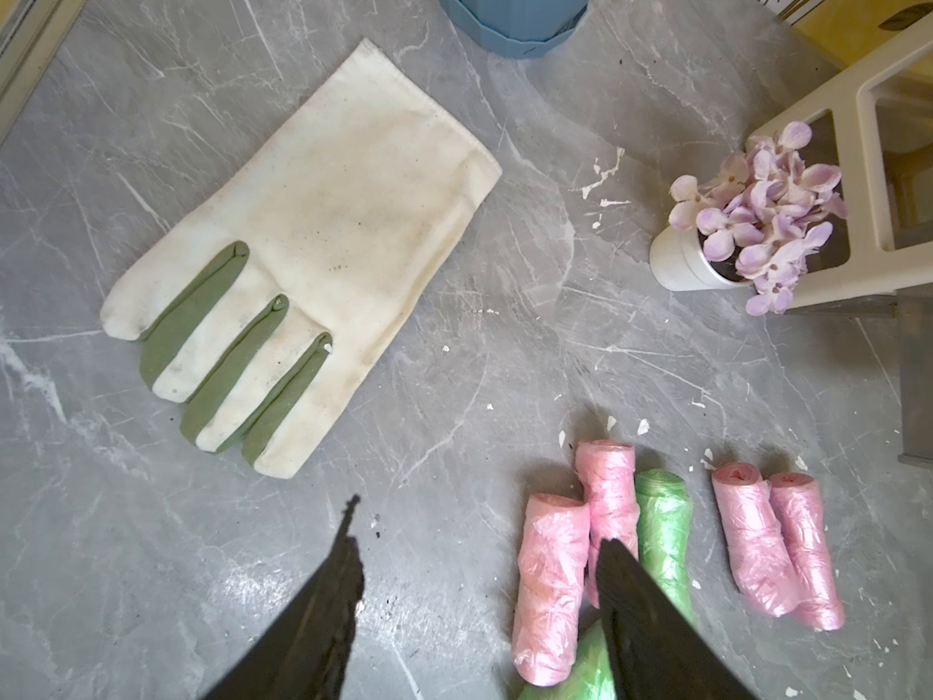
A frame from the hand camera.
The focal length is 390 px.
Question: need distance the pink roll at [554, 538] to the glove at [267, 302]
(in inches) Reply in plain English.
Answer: It comes to 8.8 inches.

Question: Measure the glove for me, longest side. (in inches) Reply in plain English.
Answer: Probably 9.6 inches.

